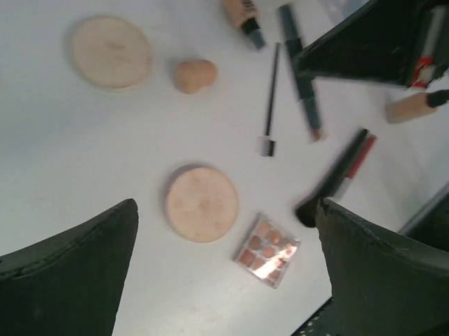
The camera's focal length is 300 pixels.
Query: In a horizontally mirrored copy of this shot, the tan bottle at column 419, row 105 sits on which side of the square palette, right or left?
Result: Left
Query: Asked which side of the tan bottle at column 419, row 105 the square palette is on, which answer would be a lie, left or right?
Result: Right
